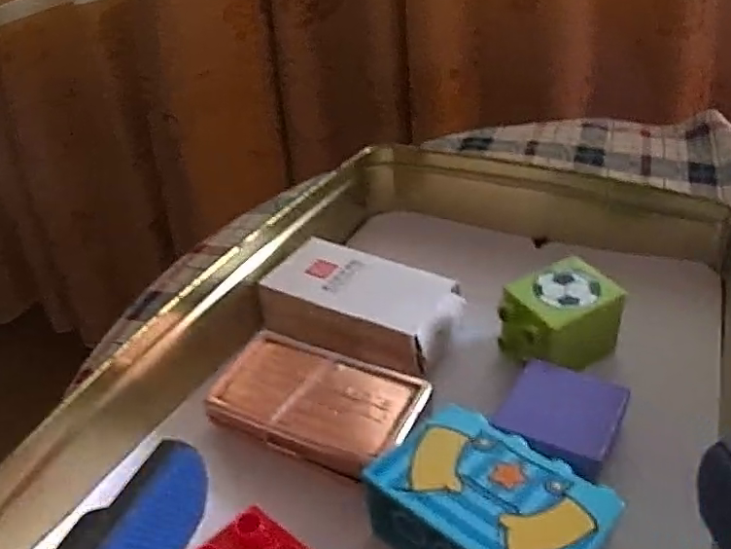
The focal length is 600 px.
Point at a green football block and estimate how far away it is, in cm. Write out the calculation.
Location: (565, 310)
Edge pixels: (500, 302), (620, 319)
Size in the image = √((620 − 500)² + (319 − 302)²) = 121 px
Real size ≈ 4.8 cm
Distance = focal length × real size ÷ size in the image = 600 × 4.8 ÷ 121 = 23.8 cm
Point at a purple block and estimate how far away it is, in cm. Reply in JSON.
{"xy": [565, 418], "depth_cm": 18.8}
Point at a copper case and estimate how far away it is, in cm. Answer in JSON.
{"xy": [317, 404], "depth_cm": 19.6}
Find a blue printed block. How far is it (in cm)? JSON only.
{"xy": [497, 516], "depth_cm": 14.5}
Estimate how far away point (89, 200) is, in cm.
87.7
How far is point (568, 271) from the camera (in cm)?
23.5
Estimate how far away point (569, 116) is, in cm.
67.5
